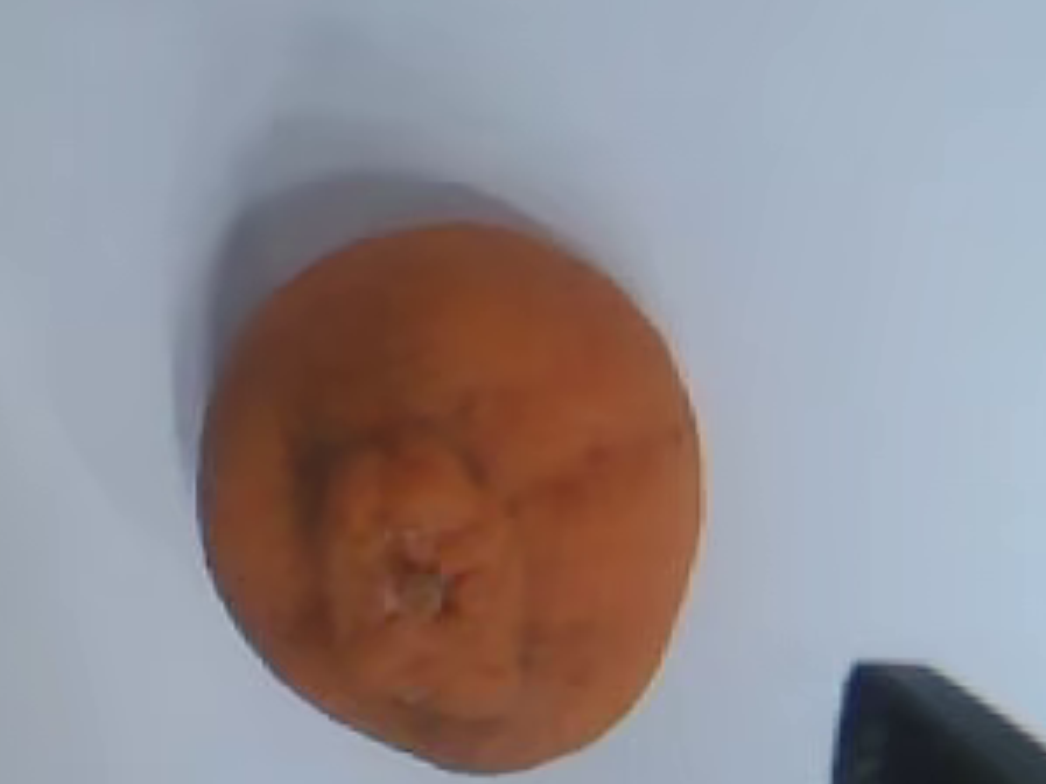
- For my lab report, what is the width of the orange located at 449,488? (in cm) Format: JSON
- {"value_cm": 8}
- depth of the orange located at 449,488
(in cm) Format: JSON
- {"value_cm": 26}
